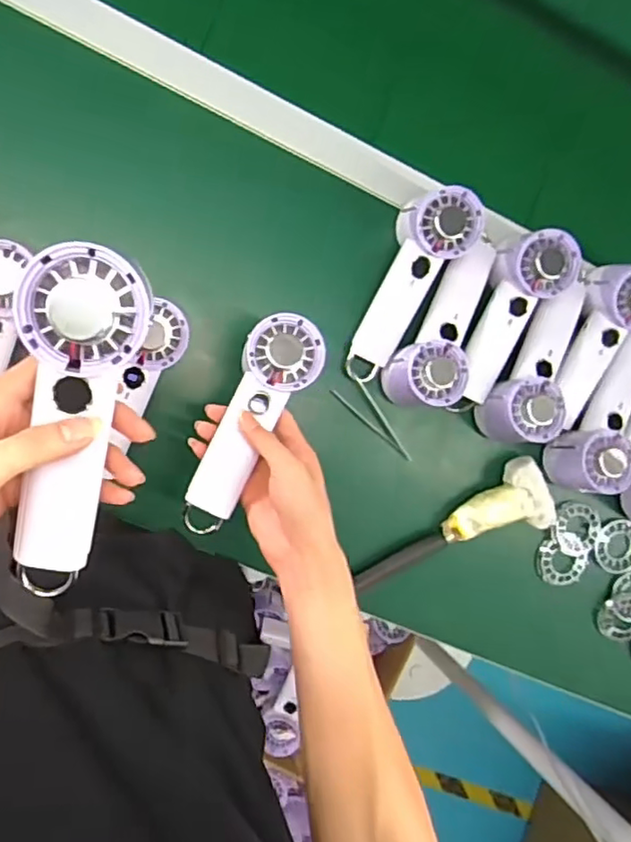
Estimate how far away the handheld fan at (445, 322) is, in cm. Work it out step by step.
Opposite edges: (495, 249), (399, 404)
True size ≈ 17.7 cm
Size in pixels = sqrt((495 - 399)^2 + (404 - 249)^2) = 182 px
Focal length ≈ 620 px
Distance from the camera = focal length * true size / size in pixels = 620 * 17.7 / 182 = 60.3 cm
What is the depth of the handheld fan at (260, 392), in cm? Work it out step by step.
Opposite edges: (310, 321), (184, 523)
True size ≈ 20.1 cm
Size in pixels = sqrt((310 - 184)^2 + (523 - 321)^2) = 238 px
Distance from the camera = focal length * true size / size in pixels = 620 * 20.1 / 238 = 52.4 cm
